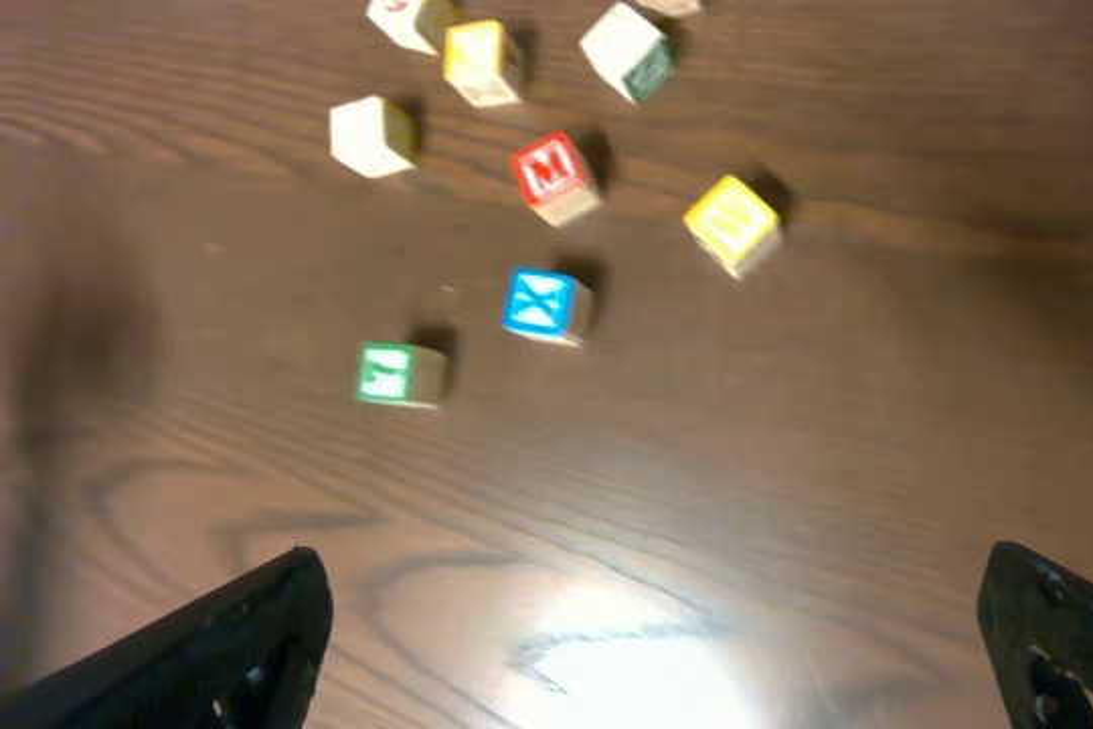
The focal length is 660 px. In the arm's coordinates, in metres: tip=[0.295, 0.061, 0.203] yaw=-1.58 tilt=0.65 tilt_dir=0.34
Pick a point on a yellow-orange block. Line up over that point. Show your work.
Yellow-orange block: pixel (731, 221)
Where the gripper would land: (762, 519)
Offset right in the picture ≈ -0.007 m
Offset up in the picture ≈ 0.130 m
Picture right, in the arm's axes = (cos(yaw), sin(yaw)) = (cos(-1.58), sin(-1.58)) = (-0.009, -1.000)
Picture up, in the arm's axes = (-sin(yaw), cos(yaw)) = (1.000, -0.009)
Move = offset right × picture right + offset up × picture up = -0.007 × (-0.009, -1.000) + 0.130 × (1.000, -0.009) = (0.130, 0.006) m
Target = tip + move = (0.295, 0.061) + (0.130, 0.006) = (0.425, 0.067) m
Length of the move = √(0.130² + 0.006²) = 0.130 m
Lined up already (within 0.02 m)? 0.130 ≥ 0.02, so no
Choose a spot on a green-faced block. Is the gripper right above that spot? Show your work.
Green-faced block: pixel (401, 367)
Where the gripper would land: (762, 519)
Offset right in the picture ≈ -0.172 m
Offset up in the picture ≈ 0.071 m
Picture right, in the arm's axes = (cos(yaw), sin(yaw)) = (cos(-1.58), sin(-1.58)) = (-0.009, -1.000)
Picture up, in the arm's axes = (-sin(yaw), cos(yaw)) = (1.000, -0.009)
Move = offset right × picture right + offset up × picture up = -0.172 × (-0.009, -1.000) + 0.071 × (1.000, -0.009) = (0.073, 0.171) m
Target = tip + move = (0.295, 0.061) + (0.073, 0.171) = (0.368, 0.232) m
Length of the move = √(0.073² + 0.171²) = 0.186 m
Lined up (within 0.02 m)? 0.186 ≥ 0.02, so no
